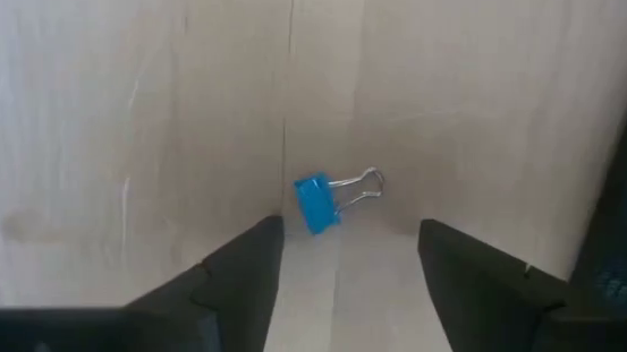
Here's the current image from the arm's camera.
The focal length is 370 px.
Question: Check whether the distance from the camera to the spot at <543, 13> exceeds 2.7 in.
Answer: Yes.

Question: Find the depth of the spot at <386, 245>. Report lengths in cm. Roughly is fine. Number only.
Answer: 11

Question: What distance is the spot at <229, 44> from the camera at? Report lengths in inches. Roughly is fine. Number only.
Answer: 3

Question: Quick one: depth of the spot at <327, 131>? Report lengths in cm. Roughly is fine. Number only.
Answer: 10

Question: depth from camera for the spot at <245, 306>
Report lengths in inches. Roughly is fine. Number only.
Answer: 3

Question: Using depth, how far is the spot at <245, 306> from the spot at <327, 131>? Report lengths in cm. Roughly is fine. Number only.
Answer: 5

